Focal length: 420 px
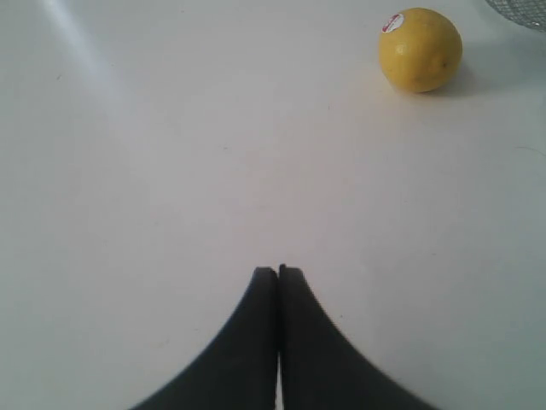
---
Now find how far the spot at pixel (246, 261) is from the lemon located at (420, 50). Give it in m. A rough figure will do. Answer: 0.18 m.
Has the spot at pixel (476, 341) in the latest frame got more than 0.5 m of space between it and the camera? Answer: No.
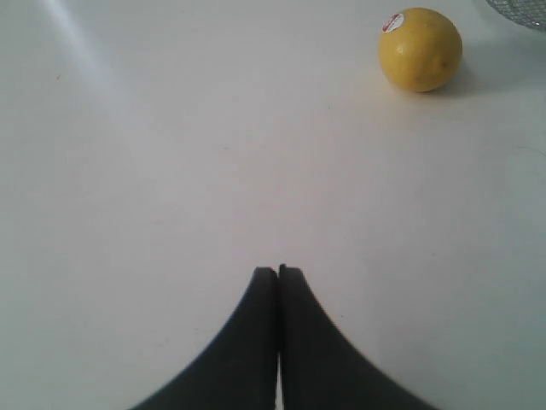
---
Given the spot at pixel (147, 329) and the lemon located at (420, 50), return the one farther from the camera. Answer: The lemon located at (420, 50).
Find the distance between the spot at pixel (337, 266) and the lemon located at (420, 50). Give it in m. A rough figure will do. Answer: 0.16 m.
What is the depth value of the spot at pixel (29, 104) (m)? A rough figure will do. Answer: 0.42 m.
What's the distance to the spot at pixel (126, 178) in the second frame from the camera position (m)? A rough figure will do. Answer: 0.32 m.
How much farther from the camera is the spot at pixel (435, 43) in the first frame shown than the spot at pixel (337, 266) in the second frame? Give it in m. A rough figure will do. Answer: 0.05 m.
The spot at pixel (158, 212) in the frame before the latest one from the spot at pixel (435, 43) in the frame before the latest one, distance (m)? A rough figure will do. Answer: 0.22 m.
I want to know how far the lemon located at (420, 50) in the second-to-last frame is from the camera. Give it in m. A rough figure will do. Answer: 0.29 m.
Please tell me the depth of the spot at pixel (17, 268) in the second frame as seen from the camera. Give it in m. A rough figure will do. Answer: 0.28 m.
